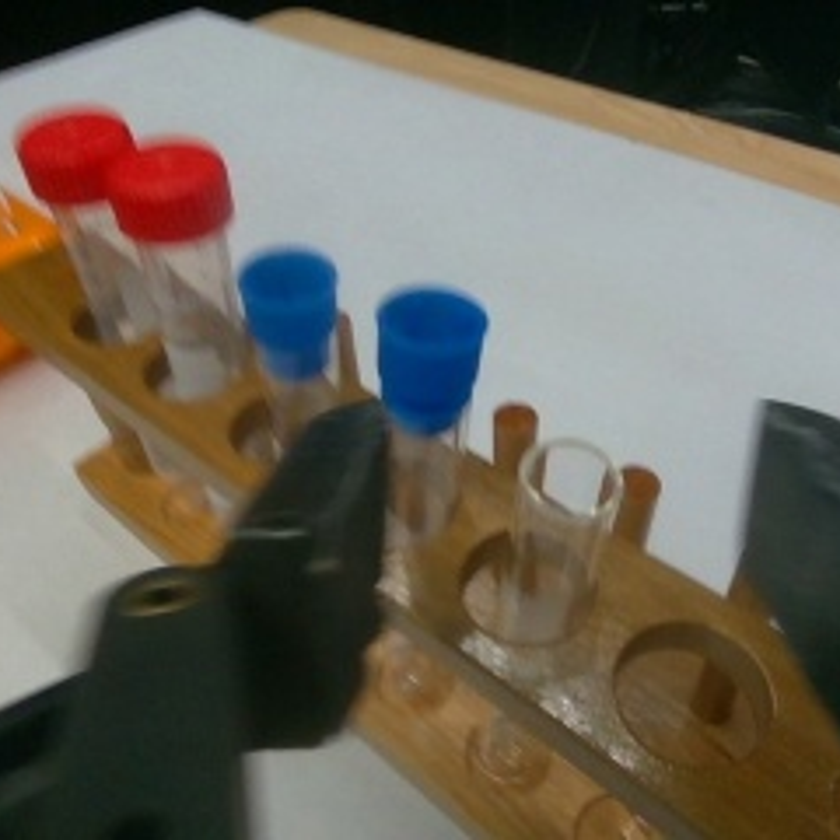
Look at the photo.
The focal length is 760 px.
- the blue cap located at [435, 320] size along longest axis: 2.2 cm
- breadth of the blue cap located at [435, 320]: 1.4 cm
